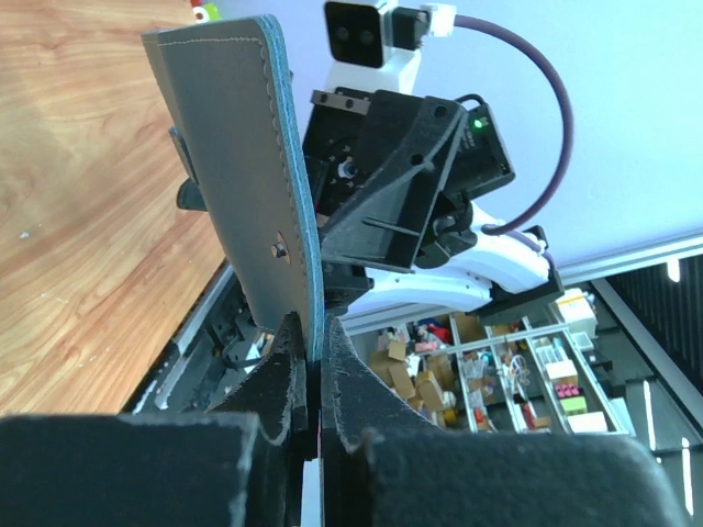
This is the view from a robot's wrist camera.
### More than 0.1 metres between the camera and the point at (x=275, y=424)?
no

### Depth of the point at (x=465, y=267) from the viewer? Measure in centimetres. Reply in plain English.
The z-distance from the camera to the point at (x=465, y=267) is 54.2 centimetres.

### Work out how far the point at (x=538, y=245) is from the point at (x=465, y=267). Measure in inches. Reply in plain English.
The Euclidean distance from the point at (x=538, y=245) to the point at (x=465, y=267) measures 3.7 inches.

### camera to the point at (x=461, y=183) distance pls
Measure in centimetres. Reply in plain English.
Measured from the camera, the point at (x=461, y=183) is 36.5 centimetres away.

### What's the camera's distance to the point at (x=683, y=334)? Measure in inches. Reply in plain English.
In this image, the depth of the point at (x=683, y=334) is roughly 170.3 inches.

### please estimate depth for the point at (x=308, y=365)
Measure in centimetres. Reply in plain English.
In camera coordinates, the point at (x=308, y=365) has a depth of 10.3 centimetres.

